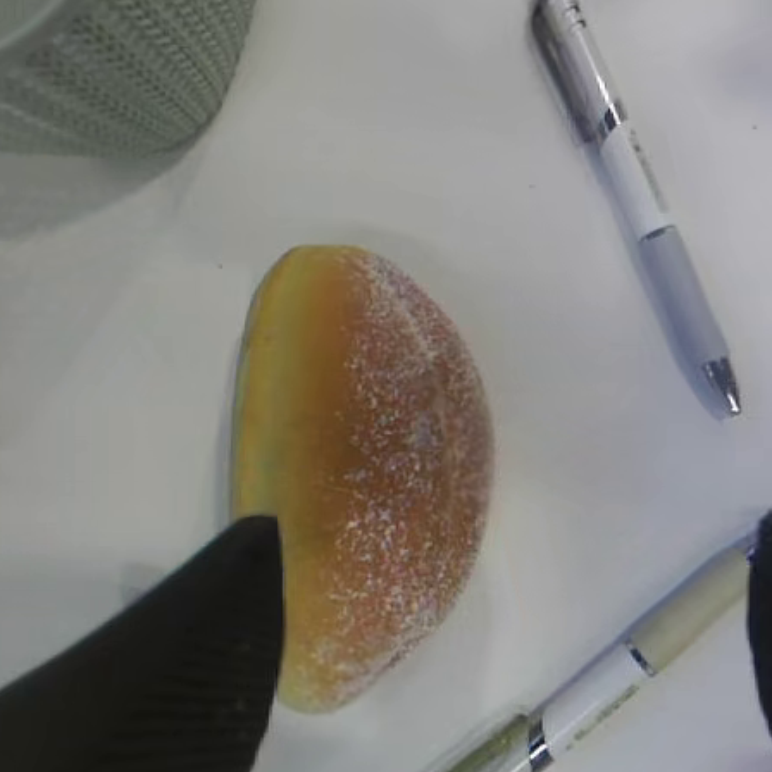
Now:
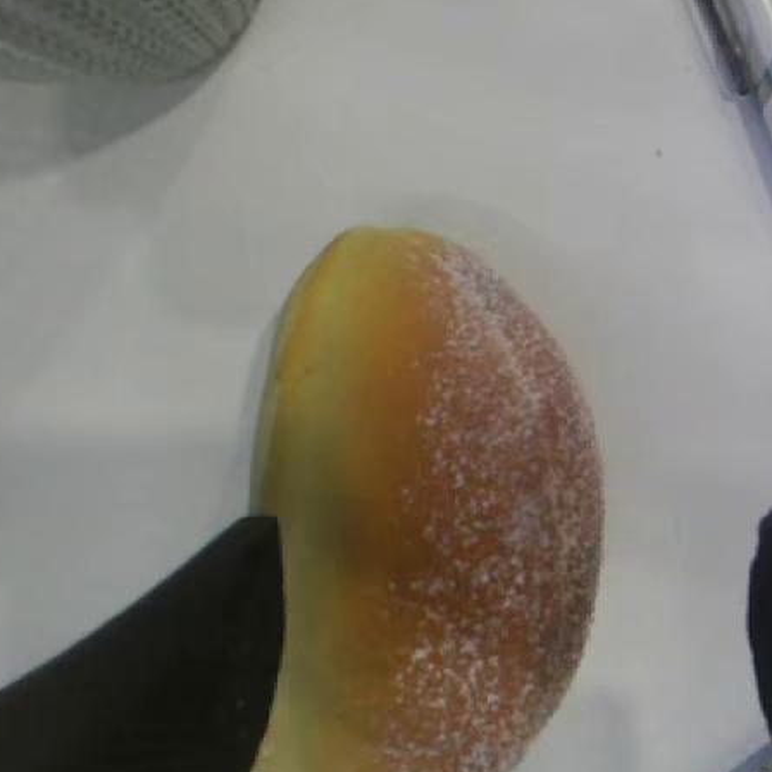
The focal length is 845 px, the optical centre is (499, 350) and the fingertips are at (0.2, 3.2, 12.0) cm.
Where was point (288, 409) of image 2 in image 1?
[255, 365]
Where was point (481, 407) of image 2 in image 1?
[388, 355]
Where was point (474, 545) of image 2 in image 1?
[385, 446]
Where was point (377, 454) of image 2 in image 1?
[316, 389]
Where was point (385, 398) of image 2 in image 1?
[321, 352]
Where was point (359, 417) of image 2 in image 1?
[303, 366]
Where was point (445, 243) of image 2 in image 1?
[367, 253]
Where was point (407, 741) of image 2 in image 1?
[346, 588]
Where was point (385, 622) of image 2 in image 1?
[327, 504]
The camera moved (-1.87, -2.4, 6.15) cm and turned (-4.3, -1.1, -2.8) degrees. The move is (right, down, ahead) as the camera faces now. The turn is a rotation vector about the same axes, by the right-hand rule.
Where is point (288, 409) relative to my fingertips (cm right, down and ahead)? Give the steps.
Match in image 1: (255, 365)
Lens distortion: small
Corrected for the turn = (255, 365) rotated by (4.3, 1.1, 2.8) degrees = (273, 290)
Parallax in y = 290 − 409 = -119 px
Pixels from centre = 290 − 350 = -60 px
Depth = (focal length × move down − pixels from centre × move ahead) / parallax = (845 × (-2.4) − (-60) × 6.15) / (-119) = (-2028 − (-369)) / (-119) = -1659 / (-119) = 13.9 cm
Right of the camera = (x − centre x) × depth / focal length = (288 − 499) × 13.9 / 845 = -3.5 cm
Down from the camera = (y − centre y) × depth / focal length = (409 − 350) × 13.9 / 845 = 1.0 cm
Offset = (right, down, depth) − fingertips = (-3.5, 1.0, 13.9) − (0.2, 3.2, 12.0) = (-3.7, -2.2, 1.9) cm
Would the fingertips close on that exact spot? no
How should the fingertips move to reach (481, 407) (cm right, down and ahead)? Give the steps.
Match in image 1: (388, 355)
Lens distortion: small
Corrected for the turn = (388, 355) rotated by (4.3, 1.1, 2.8) degrees = (406, 287)
Parallax in y = 287 − 407 = -120 px
Pixels from centre = 287 − 350 = -63 px
Depth = (focal length × move down − pixels from centre × move ahead) / parallax = (845 × (-2.4) − (-63) × 6.15) / (-120) = (-2028 − (-387.45)) / (-120) = -1640.55 / (-120) = 13.7 cm
Right of the camera = (x − centre x) × depth / focal length = (481 − 499) × 13.7 / 845 = -0.3 cm
Down from the camera = (y − centre y) × depth / focal length = (407 − 350) × 13.7 / 845 = 0.9 cm
Offset = (right, down, depth) − fingertips = (-0.3, 0.9, 13.7) − (0.2, 3.2, 12.0) = (-0.5, -2.3, 1.7) cm
Would the fingertips close on that exact spot? no
